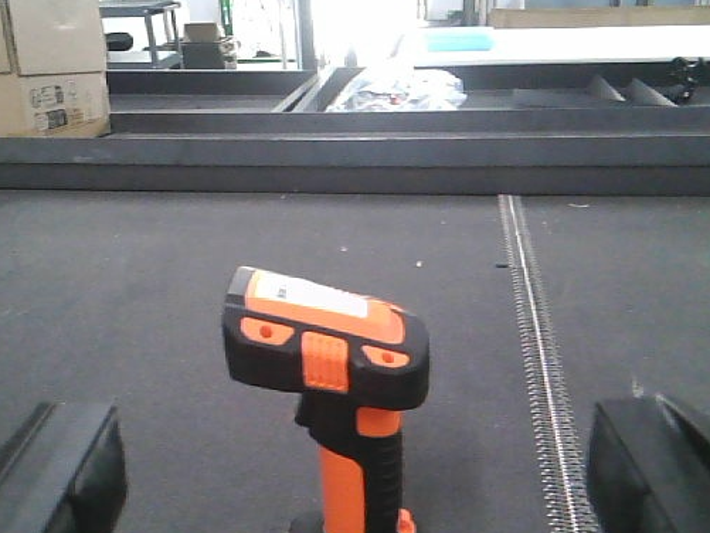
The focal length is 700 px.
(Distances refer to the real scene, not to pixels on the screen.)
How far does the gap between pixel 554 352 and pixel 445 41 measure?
1836 mm

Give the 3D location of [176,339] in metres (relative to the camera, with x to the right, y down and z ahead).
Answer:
(-0.164, 0.067, 0.643)

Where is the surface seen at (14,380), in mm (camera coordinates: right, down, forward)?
(-288, 97, 596)

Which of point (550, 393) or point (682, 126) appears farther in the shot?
point (682, 126)

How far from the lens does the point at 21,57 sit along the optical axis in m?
0.989

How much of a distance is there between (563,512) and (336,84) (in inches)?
60.97

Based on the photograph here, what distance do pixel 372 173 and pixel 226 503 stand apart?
568mm

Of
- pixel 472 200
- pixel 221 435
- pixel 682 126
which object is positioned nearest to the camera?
pixel 221 435

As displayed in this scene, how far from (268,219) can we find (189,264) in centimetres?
14.3

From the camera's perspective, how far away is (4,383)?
59.2 centimetres

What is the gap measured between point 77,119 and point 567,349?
2.960 ft

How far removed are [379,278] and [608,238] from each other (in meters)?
0.271

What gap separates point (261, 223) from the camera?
2.888 feet

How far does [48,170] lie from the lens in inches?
39.74

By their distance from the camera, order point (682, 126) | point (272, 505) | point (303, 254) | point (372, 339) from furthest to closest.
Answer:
point (682, 126)
point (303, 254)
point (272, 505)
point (372, 339)

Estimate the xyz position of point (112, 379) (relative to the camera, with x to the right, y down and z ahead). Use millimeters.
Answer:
(-204, 95, 592)

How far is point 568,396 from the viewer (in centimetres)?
54.8

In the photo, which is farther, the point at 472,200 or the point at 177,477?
the point at 472,200

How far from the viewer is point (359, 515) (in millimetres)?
385

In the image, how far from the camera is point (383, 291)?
0.706m

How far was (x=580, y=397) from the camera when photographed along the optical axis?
1.790ft

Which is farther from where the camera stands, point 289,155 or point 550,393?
point 289,155

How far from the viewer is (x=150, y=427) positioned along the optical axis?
53.3 centimetres
